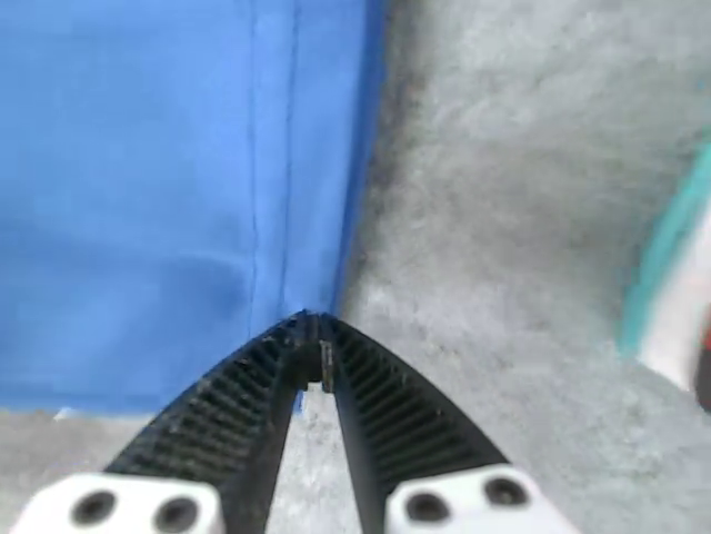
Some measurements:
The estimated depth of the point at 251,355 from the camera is 113 millimetres.
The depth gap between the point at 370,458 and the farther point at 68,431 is 85 millimetres.
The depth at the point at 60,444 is 177 millimetres.
